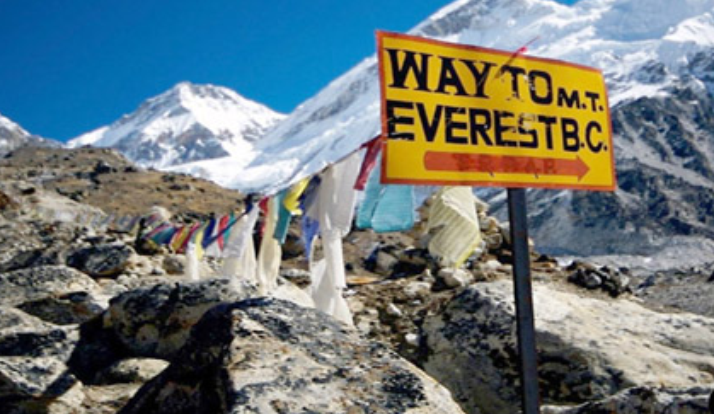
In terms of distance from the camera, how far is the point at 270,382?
12.6ft

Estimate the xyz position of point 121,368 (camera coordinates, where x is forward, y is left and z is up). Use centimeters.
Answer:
(730, 236, -163)

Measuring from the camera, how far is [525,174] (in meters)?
3.83

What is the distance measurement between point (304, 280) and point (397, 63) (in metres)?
11.4

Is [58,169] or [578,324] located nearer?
[578,324]

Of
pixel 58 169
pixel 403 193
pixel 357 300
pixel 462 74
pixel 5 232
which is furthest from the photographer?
pixel 58 169

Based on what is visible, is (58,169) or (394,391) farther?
(58,169)

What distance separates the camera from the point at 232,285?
7.69 metres

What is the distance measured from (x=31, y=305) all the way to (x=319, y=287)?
423cm

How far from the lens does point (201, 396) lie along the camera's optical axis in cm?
390

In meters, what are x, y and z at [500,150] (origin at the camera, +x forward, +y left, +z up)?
(3.77, -0.82, 0.32)

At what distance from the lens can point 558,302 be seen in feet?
26.4

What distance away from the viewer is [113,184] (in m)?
53.1

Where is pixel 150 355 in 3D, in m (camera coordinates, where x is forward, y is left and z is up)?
(7.74, 2.21, -1.59)

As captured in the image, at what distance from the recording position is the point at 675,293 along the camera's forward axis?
3412 centimetres

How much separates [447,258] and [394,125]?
295 centimetres

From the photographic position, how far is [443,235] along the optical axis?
6215mm

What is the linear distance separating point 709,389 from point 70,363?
20.0 ft

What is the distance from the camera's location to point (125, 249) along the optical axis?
14.1 meters

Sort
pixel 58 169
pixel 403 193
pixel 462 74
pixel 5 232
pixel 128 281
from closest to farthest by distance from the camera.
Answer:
1. pixel 462 74
2. pixel 403 193
3. pixel 128 281
4. pixel 5 232
5. pixel 58 169

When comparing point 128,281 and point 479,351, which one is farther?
point 128,281

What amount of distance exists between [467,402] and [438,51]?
15.3ft

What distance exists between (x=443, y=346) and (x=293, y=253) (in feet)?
42.9
